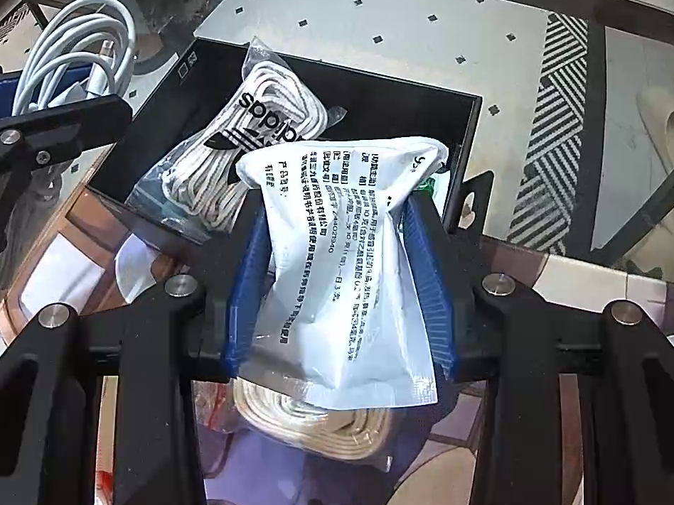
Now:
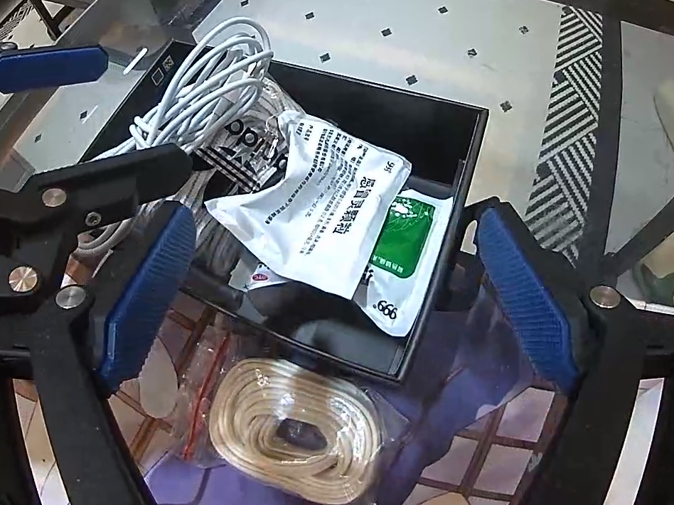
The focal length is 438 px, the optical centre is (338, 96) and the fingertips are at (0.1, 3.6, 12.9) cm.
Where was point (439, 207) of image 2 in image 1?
[439, 180]
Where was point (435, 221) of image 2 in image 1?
[436, 193]
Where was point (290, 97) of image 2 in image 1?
[306, 87]
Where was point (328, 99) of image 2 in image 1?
[340, 90]
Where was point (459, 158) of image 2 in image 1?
[456, 141]
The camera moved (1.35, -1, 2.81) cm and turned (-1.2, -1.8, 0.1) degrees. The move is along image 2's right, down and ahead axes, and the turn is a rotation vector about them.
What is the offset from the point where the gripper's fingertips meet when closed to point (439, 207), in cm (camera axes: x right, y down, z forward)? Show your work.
Same point in image 1: (439, 180)
Lens distortion: small
Corrected for the turn = (439, 180) rotated by (1.2, 1.8, -0.1) degrees = (453, 171)
Parallax in y = 171 - 207 = -36 px
Pixels from centre = 171 - 96 = 75 px
Depth = (focal length · move down - pixels from centre · move ahead) / parallax = (438 · (-1) - 75 · 2.81) / (-36) = (-438 - 210.75) / (-36) = -648.75 / (-36) = 18.0 cm
Right of the camera ≈ 4.3 cm
Down from the camera ≈ 4.8 cm
From the fingertips = (right, down, depth) - fingertips = (4.3, 4.8, 18.0) - (0.1, 3.6, 12.9) = (4.2, 1.2, 5.1) cm
Between the fingers? no
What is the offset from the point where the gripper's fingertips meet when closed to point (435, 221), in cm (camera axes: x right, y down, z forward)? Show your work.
Same point in image 1: (436, 193)
Lens distortion: small
Corrected for the turn = (436, 193) rotated by (1.2, 1.8, -0.1) degrees = (450, 184)
Parallax in y = 184 - 221 = -37 px
Pixels from centre = 184 - 96 = 88 px
Depth = (focal length · move down - pixels from centre · move ahead) / parallax = (438 · (-1) - 88 · 2.81) / (-37) = (-438 - 247.28) / (-37) = -685.28 / (-37) = 18.5 cm
Right of the camera ≈ 4.3 cm
Down from the camera ≈ 5.5 cm
From the fingertips = (right, down, depth) - fingertips = (4.3, 5.5, 18.5) - (0.1, 3.6, 12.9) = (4.2, 1.9, 5.6) cm
Between the fingers? no
